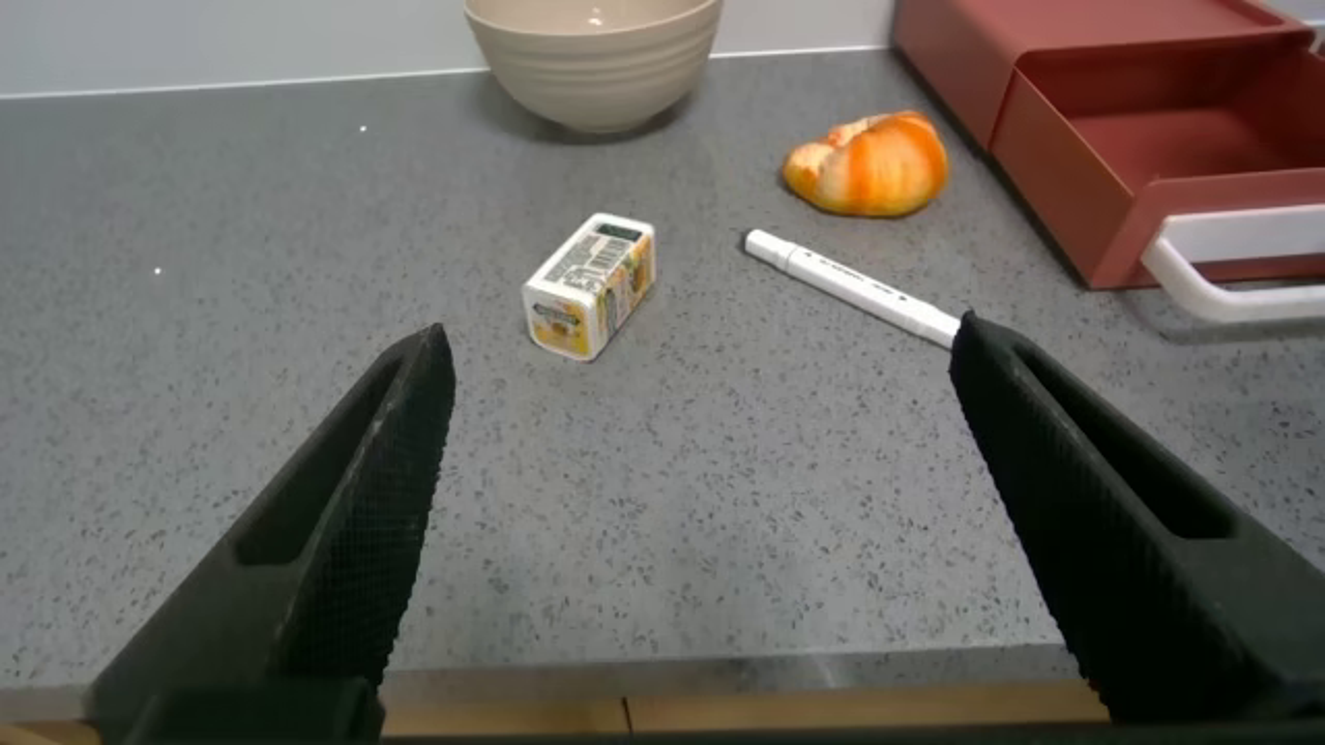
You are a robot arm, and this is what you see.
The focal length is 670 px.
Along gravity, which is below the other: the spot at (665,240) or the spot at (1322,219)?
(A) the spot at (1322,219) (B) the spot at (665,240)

(B) the spot at (665,240)

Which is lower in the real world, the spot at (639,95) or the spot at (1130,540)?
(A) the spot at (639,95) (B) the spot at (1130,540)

(A) the spot at (639,95)

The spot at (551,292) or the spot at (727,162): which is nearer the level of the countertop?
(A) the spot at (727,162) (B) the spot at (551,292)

(A) the spot at (727,162)

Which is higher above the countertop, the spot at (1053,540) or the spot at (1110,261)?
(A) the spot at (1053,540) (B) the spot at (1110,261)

(A) the spot at (1053,540)

